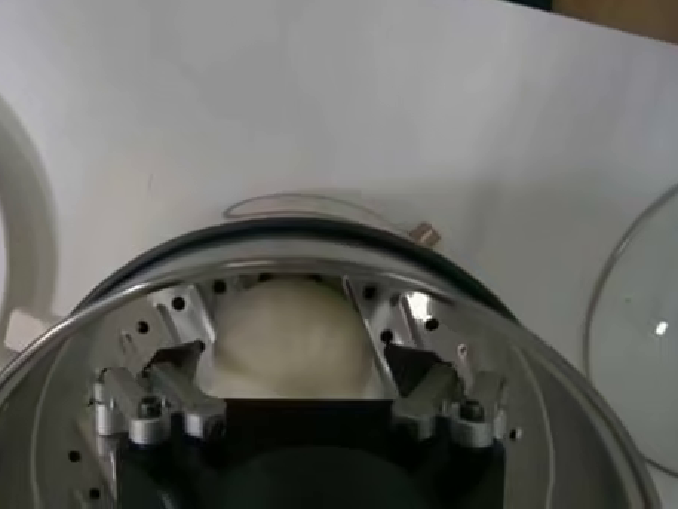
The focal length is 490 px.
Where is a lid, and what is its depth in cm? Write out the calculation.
Location: (662, 349)
Edges: (663, 196), (663, 469)
Span in pixels = 469 - 196 = 273 px
Real span ~ 22.7 cm
Depth = focal length * real span / span in pixels = 490 * 22.7 / 273 = 40.7 cm
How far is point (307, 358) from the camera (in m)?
0.225
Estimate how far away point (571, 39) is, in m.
0.349
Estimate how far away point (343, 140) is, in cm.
36.8
